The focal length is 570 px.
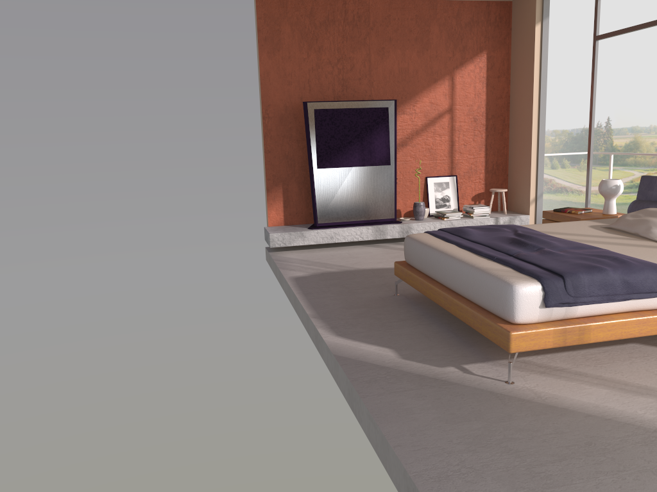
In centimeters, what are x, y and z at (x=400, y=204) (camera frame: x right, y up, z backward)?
(100, 58, -791)

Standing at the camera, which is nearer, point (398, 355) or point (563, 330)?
point (563, 330)

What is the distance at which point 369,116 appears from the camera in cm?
718

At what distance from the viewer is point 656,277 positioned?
132 inches

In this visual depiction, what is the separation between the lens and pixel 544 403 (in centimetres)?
298

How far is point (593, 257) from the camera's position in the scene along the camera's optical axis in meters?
3.58

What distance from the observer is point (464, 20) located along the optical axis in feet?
25.1

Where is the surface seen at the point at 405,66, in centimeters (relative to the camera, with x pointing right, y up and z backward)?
(102, 240, -758)

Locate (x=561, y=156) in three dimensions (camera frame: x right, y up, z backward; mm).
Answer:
(9402, 3618, -23000)

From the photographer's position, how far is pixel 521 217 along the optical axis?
25.3 ft

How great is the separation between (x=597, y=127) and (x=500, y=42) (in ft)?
54.6

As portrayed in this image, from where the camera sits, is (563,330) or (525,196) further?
(525,196)

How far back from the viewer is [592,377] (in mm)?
3281

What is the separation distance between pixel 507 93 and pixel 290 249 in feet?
12.3

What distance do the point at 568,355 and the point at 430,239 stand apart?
57.1 inches

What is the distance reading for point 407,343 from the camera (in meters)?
3.92

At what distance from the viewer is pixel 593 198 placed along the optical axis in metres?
22.7

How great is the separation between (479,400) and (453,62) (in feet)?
19.0

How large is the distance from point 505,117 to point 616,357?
17.0ft

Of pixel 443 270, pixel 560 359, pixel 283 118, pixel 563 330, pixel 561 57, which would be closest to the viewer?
pixel 563 330

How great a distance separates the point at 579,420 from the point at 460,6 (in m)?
6.32

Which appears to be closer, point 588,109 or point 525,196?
point 525,196

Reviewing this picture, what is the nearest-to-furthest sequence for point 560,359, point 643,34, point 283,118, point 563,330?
1. point 563,330
2. point 560,359
3. point 283,118
4. point 643,34
